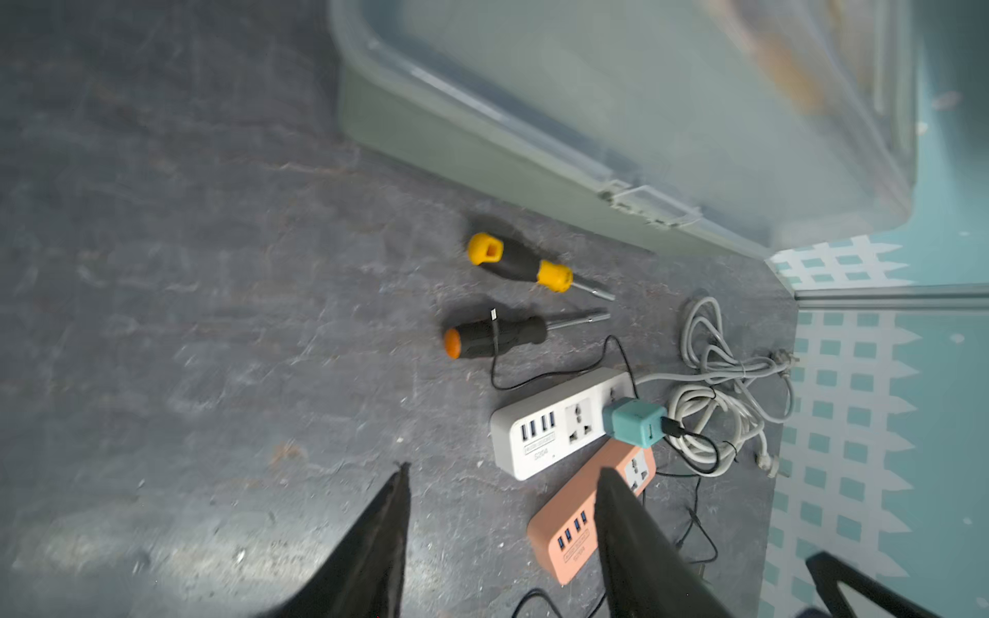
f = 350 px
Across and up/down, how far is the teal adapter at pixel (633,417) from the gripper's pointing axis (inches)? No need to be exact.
5 in right, then 6 in down
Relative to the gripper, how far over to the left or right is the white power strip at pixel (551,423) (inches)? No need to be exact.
2 in right
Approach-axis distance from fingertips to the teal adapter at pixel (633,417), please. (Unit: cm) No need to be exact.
around 17 cm
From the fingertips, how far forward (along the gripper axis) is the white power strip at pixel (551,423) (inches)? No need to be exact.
around 6 in
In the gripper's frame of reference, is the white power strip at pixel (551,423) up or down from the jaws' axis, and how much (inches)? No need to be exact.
6 in down
